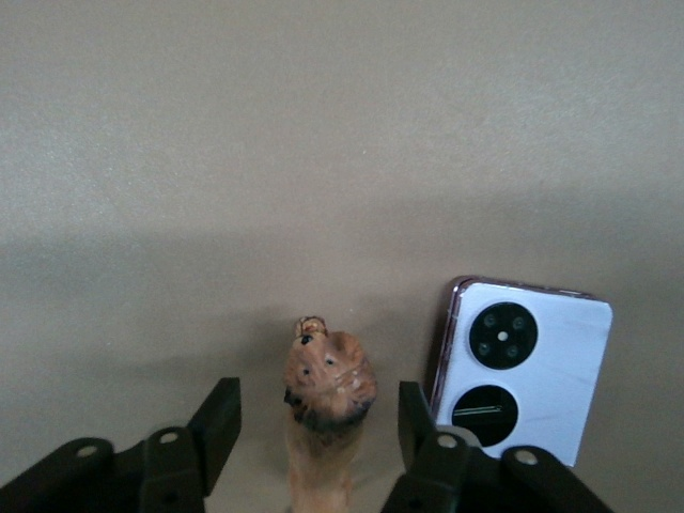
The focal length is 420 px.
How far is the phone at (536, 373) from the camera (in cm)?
19.1
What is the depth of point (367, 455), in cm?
20.7
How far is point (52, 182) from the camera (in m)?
0.182
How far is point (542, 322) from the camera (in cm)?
18.0
